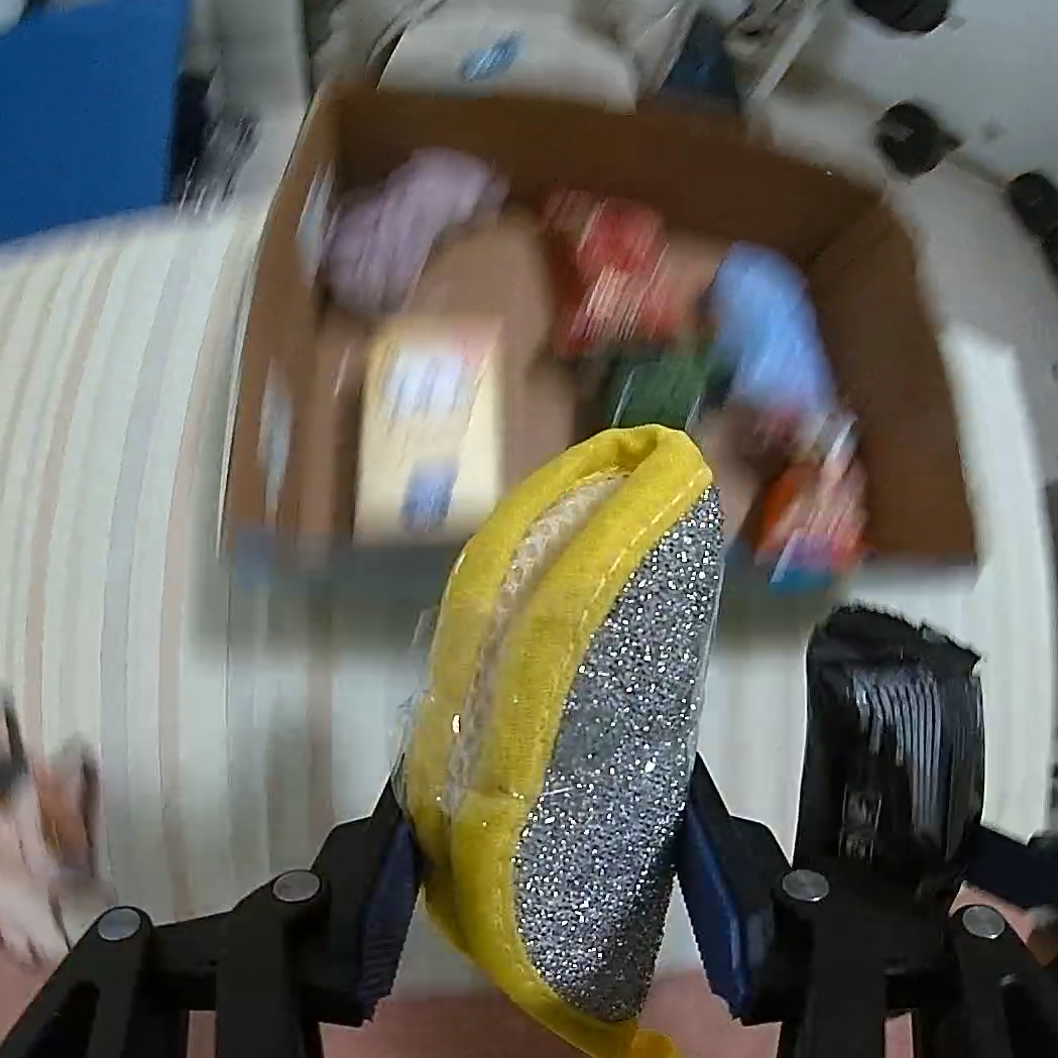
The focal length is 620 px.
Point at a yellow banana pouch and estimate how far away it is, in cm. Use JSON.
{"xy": [555, 719], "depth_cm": 8.7}
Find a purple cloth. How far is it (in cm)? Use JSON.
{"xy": [381, 236], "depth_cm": 28.9}
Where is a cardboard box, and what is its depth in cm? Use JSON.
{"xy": [718, 182], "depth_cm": 32.6}
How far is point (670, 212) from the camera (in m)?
0.358
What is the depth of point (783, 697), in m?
0.362
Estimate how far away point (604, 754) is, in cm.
9.0
